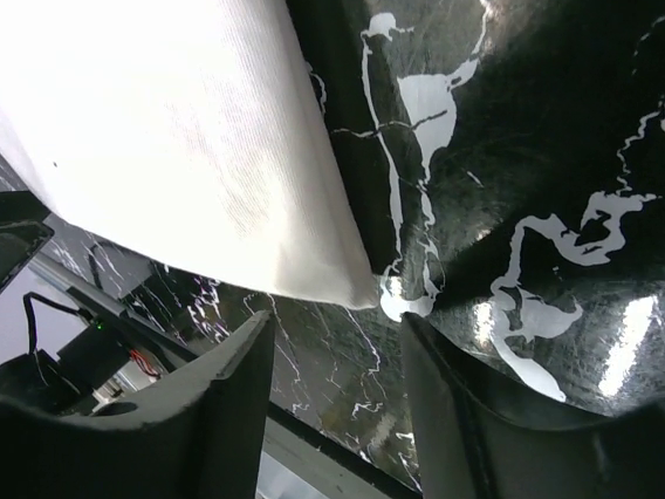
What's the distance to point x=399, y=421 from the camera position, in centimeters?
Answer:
22.0 centimeters.
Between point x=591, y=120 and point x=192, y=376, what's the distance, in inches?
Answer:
3.5 inches.
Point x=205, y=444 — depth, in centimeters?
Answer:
7.3 centimeters.
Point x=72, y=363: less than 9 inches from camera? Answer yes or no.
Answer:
No.
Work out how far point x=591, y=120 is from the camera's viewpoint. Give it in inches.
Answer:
3.2 inches.
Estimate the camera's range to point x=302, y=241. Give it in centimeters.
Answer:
13.1 centimeters.
